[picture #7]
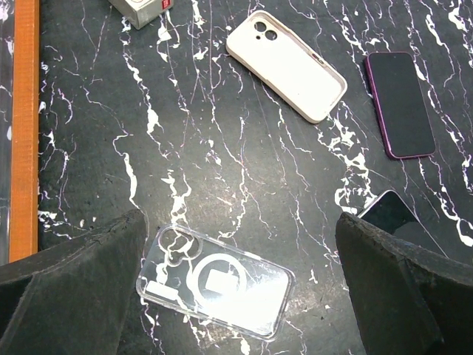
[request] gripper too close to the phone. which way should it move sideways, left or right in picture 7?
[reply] left
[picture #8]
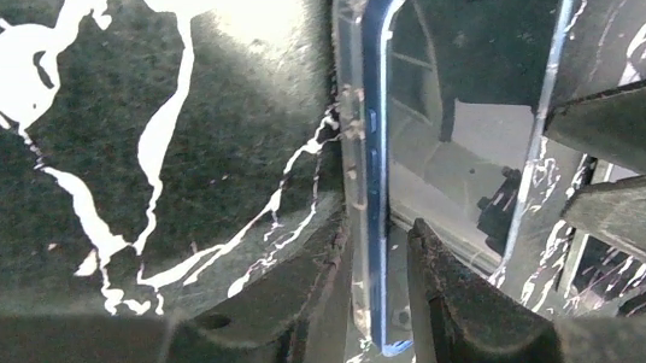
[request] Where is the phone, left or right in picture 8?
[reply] right
